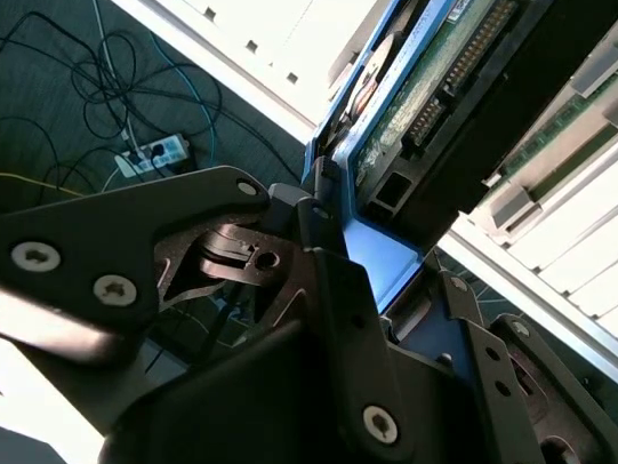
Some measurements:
Query: What's the depth of the light-blue rail at column 378, row 254 in this frame?
Result: 13.3 cm
Query: Going by depth from the camera, is the spot at pixel column 83, row 369 the nearer one relative to the spot at pixel column 520, row 162?
Result: Yes
Query: Checking: how far is the spot at pixel column 166, row 225 from my camera right now?
Result: 8.8 cm
Query: Depth check: is the spot at pixel column 257, row 9 in front of the spot at pixel column 295, row 425 from the camera's point of view?
Result: No
Query: Quick one: the spot at pixel column 559, row 197 or the spot at pixel column 63, row 170, which is farther out from the camera?
Result: The spot at pixel column 63, row 170
Query: How far is the spot at pixel column 295, row 425 located from the light-blue rail at column 378, row 254?
Result: 7.3 cm
Query: dist the spot at pixel column 63, row 170 to the spot at pixel column 257, row 9?
Result: 130.8 cm
